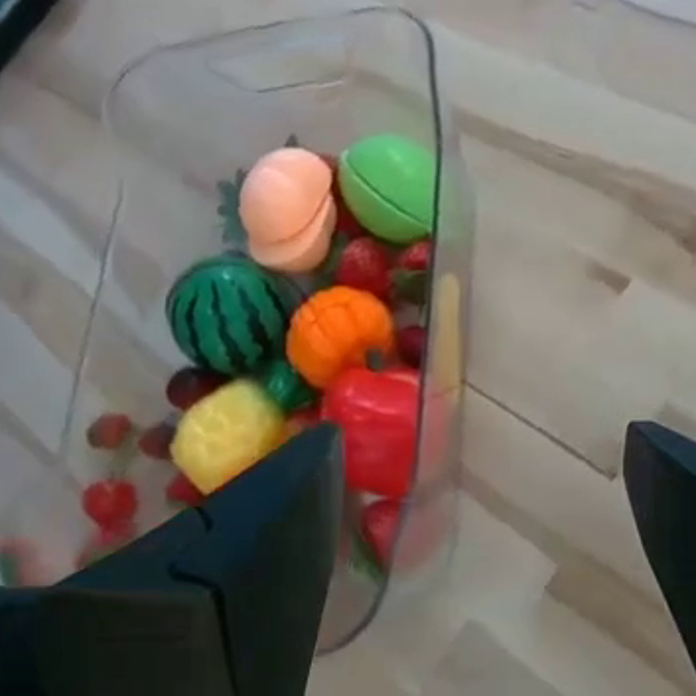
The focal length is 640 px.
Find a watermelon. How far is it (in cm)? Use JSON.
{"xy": [231, 302], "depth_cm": 30.8}
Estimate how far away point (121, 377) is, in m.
0.386
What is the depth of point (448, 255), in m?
0.316
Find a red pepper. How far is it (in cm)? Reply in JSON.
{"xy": [371, 397], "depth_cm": 27.3}
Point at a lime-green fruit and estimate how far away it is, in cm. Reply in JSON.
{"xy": [385, 162], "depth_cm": 32.1}
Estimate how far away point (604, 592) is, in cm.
27.5
